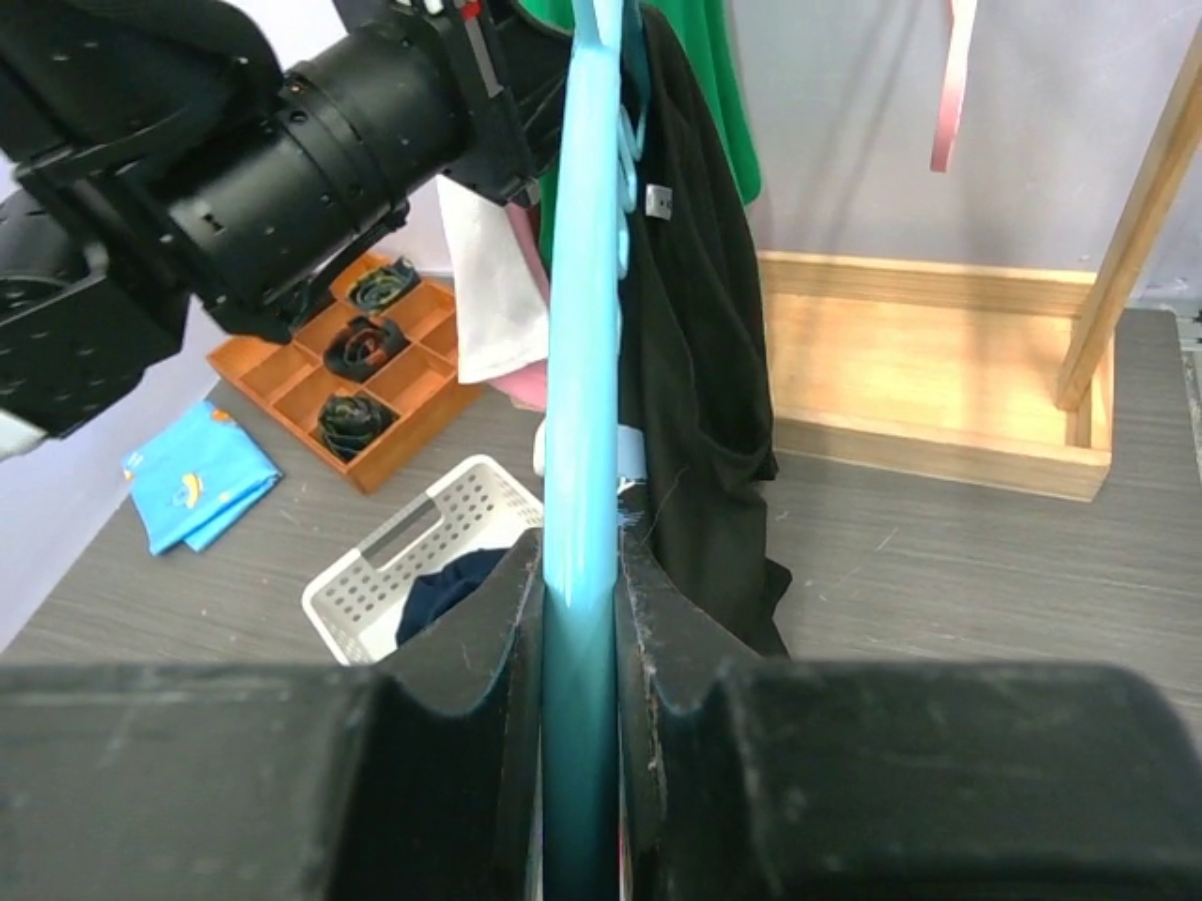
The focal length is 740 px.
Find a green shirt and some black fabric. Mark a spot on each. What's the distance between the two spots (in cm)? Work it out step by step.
Green shirt: pixel (707, 29), depth ≈ 63.4 cm
Black fabric: pixel (436, 592), depth ≈ 65.7 cm
Offset across the image ≈ 54.7 cm
Depth offset = 65.7 - 63.4 = 2.3 cm
Total distance = √(offset across the image² + depth offset²) = √(54.7² + 2.3²) = 54.7 cm
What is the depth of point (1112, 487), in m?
0.625
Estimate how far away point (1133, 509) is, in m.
0.608
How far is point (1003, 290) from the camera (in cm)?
74.2
